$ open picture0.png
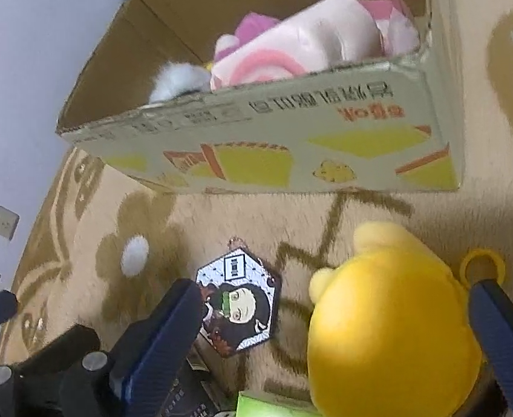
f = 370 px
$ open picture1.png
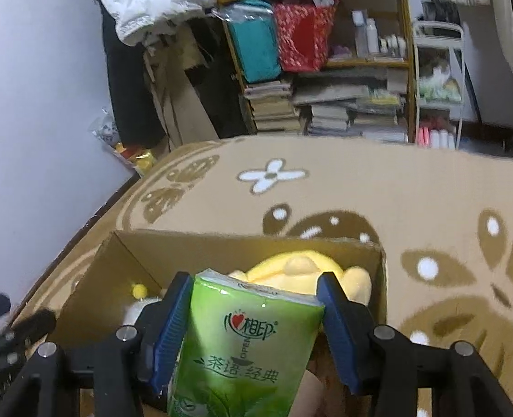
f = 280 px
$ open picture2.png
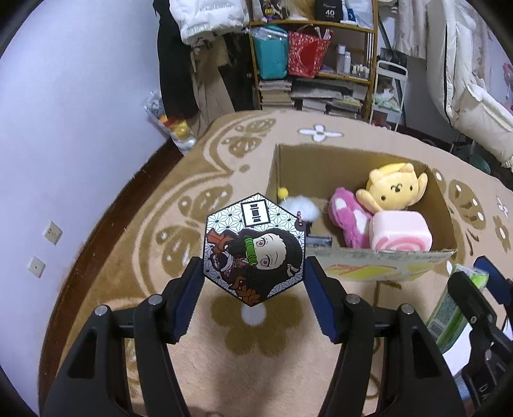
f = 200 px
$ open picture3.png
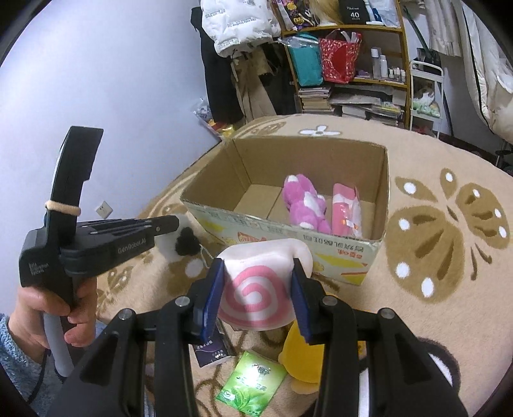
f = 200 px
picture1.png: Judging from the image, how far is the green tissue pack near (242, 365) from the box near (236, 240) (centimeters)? About 12.1 cm, straight-line.
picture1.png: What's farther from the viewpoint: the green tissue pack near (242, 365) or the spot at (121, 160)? The spot at (121, 160) sits farther back.
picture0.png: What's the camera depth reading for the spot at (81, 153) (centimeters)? That's 46.9 cm.
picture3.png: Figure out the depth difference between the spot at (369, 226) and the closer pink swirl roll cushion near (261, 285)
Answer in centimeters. Roughly 14.1 cm.
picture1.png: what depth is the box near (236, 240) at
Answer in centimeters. Approximately 21.3 cm.
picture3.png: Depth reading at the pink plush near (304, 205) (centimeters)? Roughly 25.7 cm.
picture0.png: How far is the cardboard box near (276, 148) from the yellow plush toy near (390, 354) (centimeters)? It's about 10.9 cm.
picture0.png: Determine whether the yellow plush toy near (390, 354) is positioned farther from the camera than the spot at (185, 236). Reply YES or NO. NO
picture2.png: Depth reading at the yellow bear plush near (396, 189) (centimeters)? Looks like 21.3 cm.
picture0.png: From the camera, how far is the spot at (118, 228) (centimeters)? Estimated at 33.1 cm.
